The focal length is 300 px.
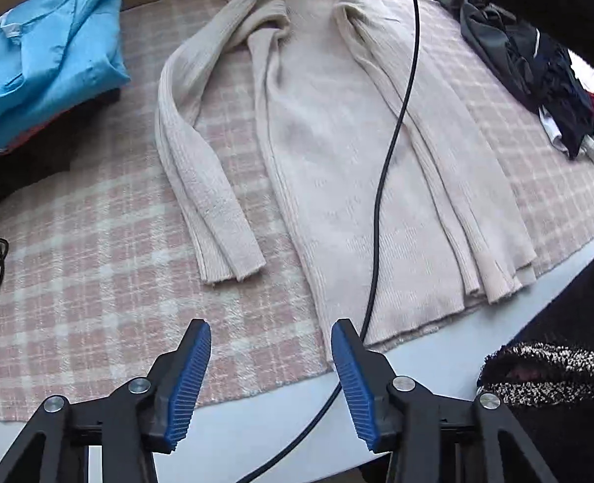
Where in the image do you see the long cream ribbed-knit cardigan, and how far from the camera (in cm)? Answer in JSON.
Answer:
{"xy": [325, 149], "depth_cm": 25.3}

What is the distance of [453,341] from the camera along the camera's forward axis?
0.705 feet

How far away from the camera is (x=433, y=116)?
0.276 meters

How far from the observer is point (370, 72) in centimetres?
29.7

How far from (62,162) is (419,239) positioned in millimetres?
324

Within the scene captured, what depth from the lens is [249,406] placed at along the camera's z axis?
7.16 inches

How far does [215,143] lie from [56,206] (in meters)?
0.152

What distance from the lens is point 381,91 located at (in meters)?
0.288

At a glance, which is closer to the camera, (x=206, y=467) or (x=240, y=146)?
(x=206, y=467)

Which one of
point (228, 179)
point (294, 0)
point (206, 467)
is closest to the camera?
point (206, 467)

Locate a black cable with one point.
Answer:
(389, 159)

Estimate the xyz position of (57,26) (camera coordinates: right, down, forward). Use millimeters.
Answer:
(-205, -193, 152)

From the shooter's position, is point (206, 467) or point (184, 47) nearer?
point (206, 467)

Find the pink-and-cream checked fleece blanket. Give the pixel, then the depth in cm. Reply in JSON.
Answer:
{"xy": [88, 267], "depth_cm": 18.9}

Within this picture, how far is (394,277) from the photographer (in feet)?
0.736

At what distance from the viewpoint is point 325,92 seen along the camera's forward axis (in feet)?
0.909

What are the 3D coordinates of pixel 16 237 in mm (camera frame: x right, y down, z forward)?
(-248, -4, 184)

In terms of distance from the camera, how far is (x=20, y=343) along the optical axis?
0.157 meters

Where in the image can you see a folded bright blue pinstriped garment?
[19, 75]

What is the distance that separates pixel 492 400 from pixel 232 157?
23.2cm

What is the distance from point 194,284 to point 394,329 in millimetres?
146
